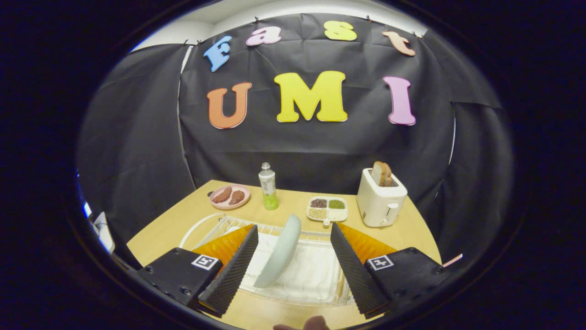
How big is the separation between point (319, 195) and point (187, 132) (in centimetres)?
94.8

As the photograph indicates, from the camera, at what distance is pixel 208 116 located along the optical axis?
0.74 m

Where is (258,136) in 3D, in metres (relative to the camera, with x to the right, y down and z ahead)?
(-0.211, -0.201, 0.765)

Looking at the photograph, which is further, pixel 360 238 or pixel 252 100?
pixel 252 100

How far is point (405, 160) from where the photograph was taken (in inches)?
26.33

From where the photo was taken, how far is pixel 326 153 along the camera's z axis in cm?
74.0

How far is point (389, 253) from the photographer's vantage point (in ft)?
0.24

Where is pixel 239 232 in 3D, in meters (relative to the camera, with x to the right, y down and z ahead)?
(-0.056, 0.070, 0.122)

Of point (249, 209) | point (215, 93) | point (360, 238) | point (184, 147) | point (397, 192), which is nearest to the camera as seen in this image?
point (360, 238)

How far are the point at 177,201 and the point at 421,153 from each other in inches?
63.14

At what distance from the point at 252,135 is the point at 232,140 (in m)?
0.13

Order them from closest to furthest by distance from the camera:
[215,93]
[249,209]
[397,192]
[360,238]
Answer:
[360,238] < [397,192] < [249,209] < [215,93]

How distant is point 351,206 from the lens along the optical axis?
60.4 centimetres

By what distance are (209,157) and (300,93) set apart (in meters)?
0.70

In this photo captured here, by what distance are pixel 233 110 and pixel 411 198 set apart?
1261 mm

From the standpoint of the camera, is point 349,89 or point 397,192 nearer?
point 397,192

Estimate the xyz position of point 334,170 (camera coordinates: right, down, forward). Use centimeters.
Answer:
(19.6, 1.0, 76.3)

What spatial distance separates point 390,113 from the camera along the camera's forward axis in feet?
1.98

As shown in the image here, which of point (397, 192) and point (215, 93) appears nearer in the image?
point (397, 192)

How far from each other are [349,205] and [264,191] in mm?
376

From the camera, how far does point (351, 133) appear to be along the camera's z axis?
0.69 m

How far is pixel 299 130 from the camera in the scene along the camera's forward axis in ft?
2.39

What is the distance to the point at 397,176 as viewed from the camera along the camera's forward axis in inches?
27.93
